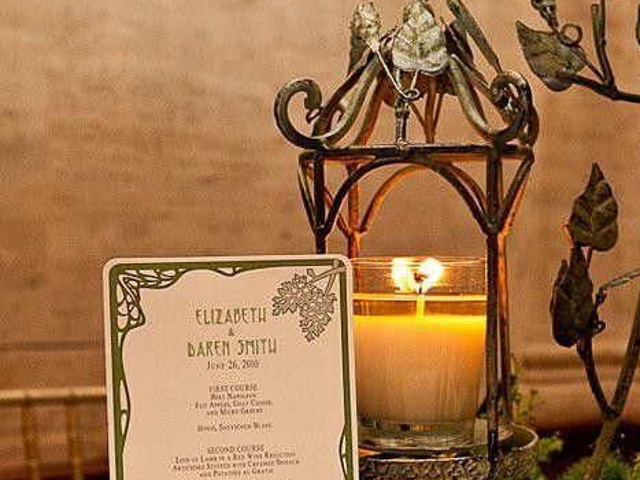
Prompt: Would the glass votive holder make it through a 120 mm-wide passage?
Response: yes

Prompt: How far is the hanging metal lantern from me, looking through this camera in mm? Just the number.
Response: 938

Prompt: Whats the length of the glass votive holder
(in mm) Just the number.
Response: 105

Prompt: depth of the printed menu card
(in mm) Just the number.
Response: 873

